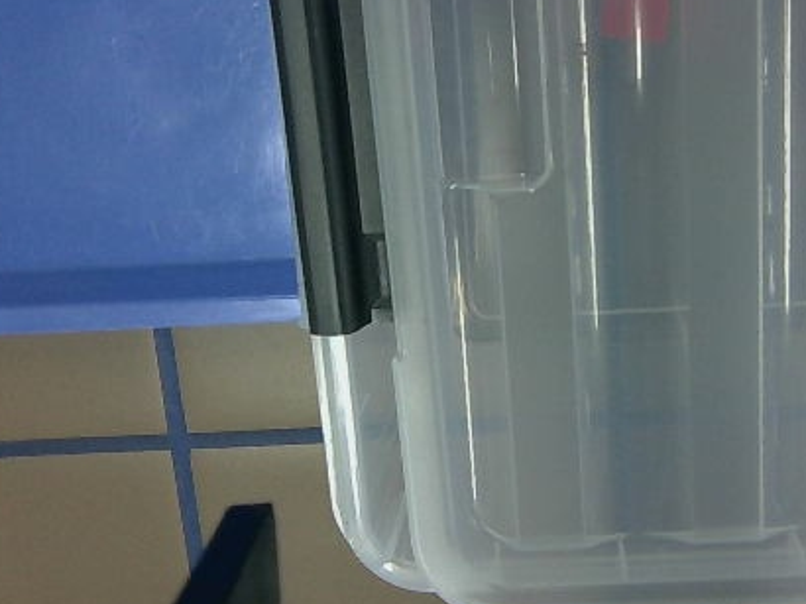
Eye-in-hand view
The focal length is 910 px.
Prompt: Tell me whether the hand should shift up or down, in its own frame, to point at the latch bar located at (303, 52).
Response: up

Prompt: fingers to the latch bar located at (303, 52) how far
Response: 0.164 m

